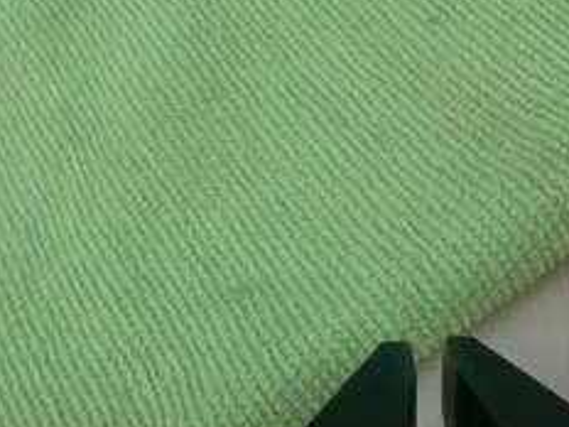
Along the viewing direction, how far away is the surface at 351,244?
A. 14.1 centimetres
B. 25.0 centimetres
A
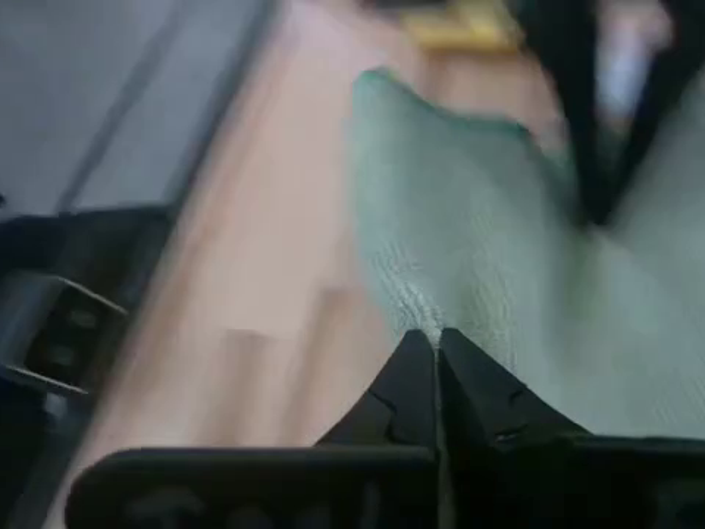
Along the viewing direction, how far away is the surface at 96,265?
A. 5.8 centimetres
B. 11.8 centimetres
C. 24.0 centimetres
C
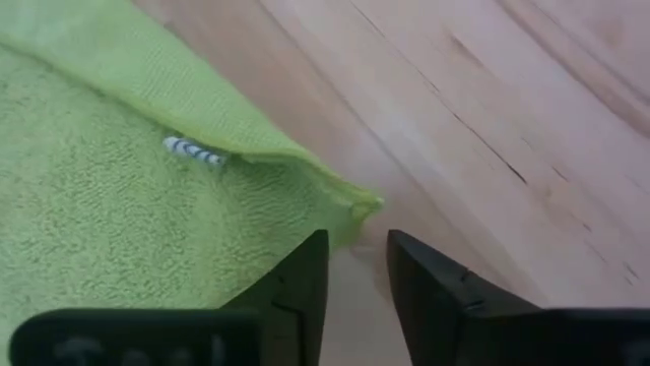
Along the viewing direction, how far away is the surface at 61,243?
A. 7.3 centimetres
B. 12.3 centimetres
B
